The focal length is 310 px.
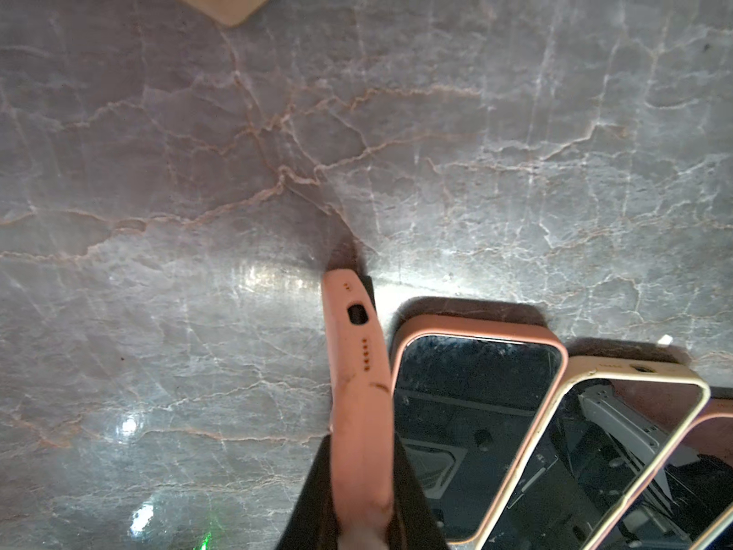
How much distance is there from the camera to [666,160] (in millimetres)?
111

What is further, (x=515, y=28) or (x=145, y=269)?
(x=145, y=269)

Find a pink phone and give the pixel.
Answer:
(359, 372)

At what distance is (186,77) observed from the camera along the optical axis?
92 millimetres

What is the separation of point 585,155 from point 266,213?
114mm

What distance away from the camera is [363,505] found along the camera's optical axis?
2.46 inches

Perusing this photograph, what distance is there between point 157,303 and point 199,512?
139 mm

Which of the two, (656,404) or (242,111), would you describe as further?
(656,404)

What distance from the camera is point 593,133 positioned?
10.5 centimetres

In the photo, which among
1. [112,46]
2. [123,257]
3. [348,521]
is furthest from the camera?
[123,257]

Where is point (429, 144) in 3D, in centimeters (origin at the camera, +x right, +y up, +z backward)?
(2.1, 4.1, -10.4)

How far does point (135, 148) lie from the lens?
10.0 centimetres

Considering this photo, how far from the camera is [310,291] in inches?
4.95

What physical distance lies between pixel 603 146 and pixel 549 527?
8.04 inches

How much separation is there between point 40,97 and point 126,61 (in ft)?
0.098

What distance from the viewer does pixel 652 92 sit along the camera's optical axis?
3.98 inches

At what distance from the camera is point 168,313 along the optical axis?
0.126m

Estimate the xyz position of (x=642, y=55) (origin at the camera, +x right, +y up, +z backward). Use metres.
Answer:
(0.086, 0.064, -0.096)
